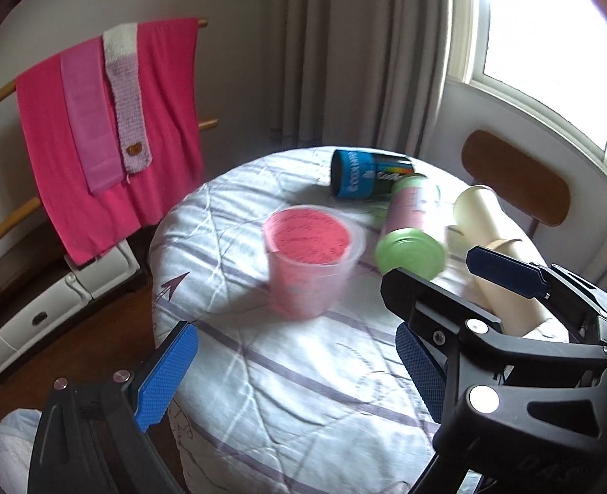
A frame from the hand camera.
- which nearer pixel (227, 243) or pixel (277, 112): pixel (227, 243)
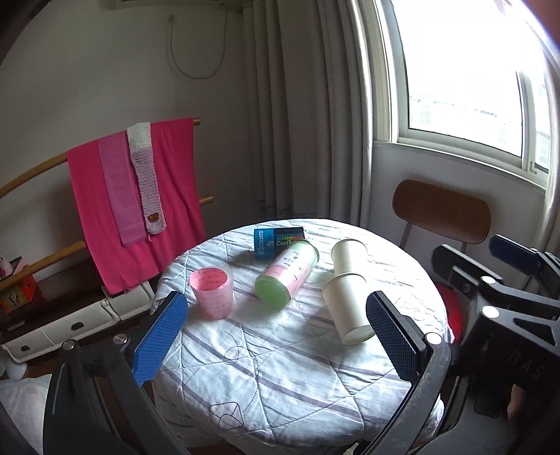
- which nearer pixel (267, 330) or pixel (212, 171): pixel (267, 330)
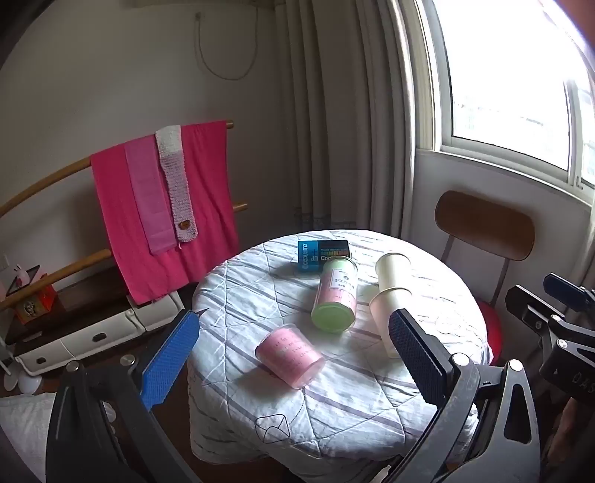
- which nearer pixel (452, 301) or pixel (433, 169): pixel (452, 301)
